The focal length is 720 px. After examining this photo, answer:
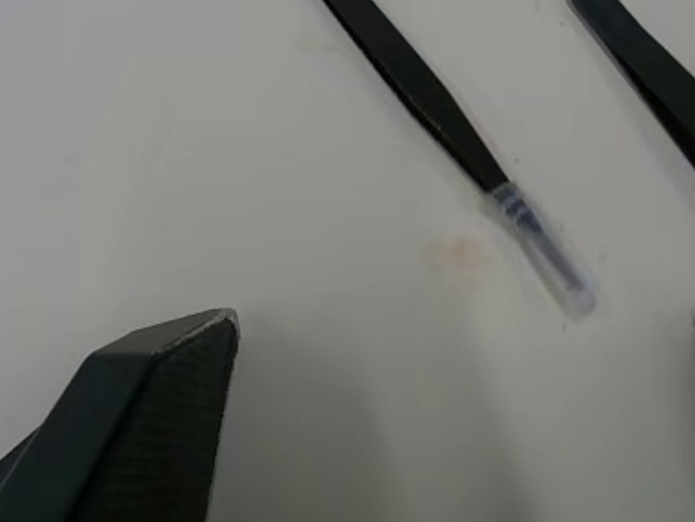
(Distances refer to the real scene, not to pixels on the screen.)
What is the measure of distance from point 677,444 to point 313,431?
0.158ft

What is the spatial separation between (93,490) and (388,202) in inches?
2.64

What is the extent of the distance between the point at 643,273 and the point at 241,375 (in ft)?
0.20

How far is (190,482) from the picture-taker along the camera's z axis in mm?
85

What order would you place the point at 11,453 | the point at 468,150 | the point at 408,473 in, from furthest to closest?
the point at 468,150
the point at 408,473
the point at 11,453

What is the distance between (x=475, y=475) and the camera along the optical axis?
9.2 cm

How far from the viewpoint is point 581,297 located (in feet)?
0.34

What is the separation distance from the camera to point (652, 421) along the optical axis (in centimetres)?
9.3

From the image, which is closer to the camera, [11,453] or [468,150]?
[11,453]

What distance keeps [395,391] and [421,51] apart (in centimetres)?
6.7

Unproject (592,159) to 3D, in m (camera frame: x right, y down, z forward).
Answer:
(0.041, -0.017, 0.117)

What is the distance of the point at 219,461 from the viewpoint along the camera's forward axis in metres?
0.09

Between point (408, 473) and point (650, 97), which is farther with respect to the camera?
point (650, 97)

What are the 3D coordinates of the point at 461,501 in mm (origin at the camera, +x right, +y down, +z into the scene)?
(14, 30, 90)

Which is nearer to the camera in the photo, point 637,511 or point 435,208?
point 637,511

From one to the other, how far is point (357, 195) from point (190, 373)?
0.143ft

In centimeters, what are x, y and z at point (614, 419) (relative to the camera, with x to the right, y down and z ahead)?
(3.6, 2.1, 9.4)

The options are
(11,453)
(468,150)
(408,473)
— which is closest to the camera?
(11,453)

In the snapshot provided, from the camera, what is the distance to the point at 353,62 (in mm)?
134

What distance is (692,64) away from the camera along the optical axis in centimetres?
12.5

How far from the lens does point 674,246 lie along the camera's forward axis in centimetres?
10.7

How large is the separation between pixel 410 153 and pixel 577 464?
0.188ft

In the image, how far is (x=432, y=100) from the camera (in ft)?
0.41
